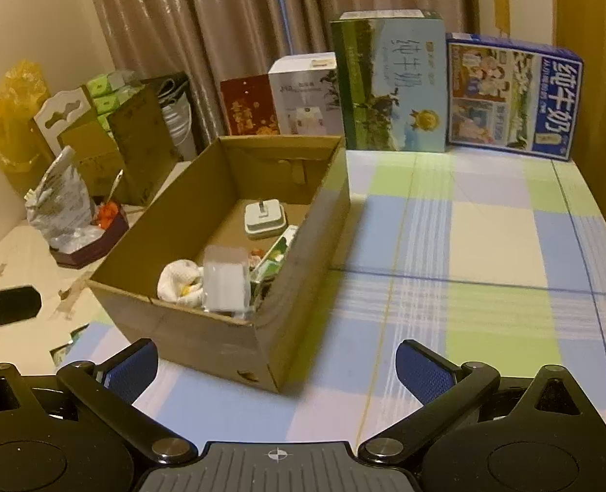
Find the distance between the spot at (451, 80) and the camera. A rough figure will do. 61 cm
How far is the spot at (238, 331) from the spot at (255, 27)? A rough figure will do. 156 cm
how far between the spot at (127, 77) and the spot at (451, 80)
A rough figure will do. 134 cm
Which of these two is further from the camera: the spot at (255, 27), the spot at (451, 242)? the spot at (255, 27)
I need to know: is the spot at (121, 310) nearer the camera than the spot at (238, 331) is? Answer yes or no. no
